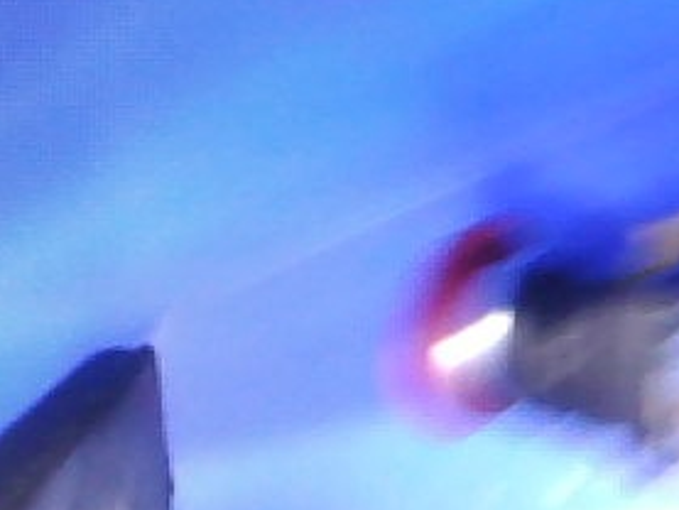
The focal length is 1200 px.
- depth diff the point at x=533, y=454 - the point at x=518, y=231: 3.3 centimeters.
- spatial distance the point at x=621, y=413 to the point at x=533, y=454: 5.6 centimeters.
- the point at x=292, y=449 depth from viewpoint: 30.3 centimeters.
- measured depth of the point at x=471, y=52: 19.8 centimeters.
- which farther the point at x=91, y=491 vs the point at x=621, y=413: The point at x=621, y=413.
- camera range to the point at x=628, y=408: 19.3 centimeters.
